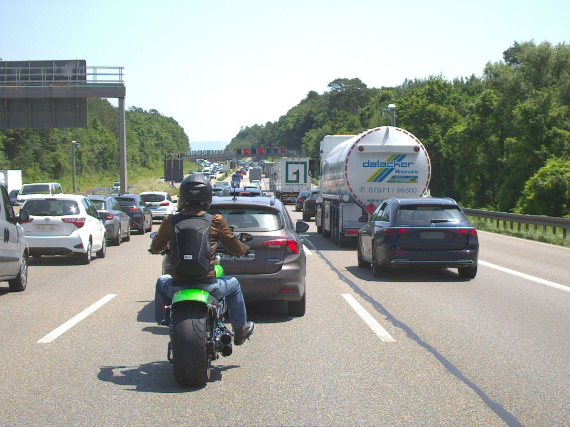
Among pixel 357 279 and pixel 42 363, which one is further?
pixel 357 279

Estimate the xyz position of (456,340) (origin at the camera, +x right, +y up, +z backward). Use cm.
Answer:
(178, -132, -1272)

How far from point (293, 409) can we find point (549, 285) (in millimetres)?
12700

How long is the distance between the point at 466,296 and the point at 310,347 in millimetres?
6669

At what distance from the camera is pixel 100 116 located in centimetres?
7245

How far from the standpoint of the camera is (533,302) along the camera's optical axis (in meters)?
17.5

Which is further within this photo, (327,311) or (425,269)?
(425,269)

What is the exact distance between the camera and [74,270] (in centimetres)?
2369

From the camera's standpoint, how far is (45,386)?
965 cm

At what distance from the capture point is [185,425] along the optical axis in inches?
316

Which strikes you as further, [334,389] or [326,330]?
[326,330]

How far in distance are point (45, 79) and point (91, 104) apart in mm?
3043

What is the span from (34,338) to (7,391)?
3.45 metres

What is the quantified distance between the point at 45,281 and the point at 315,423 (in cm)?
1330

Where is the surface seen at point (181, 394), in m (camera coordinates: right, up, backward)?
(-0.78, -1.35, -9.19)

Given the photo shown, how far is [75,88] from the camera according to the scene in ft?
234

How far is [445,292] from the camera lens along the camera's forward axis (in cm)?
1910

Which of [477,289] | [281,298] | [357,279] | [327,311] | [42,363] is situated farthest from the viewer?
[357,279]

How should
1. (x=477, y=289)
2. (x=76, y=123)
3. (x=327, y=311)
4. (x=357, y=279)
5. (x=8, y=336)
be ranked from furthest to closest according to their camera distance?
(x=76, y=123), (x=357, y=279), (x=477, y=289), (x=327, y=311), (x=8, y=336)

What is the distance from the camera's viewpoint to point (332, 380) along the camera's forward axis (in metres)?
10.0

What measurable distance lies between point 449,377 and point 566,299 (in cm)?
849

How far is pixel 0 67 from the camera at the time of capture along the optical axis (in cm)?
7202

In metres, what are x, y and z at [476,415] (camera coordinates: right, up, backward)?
(1.32, -1.39, -8.46)
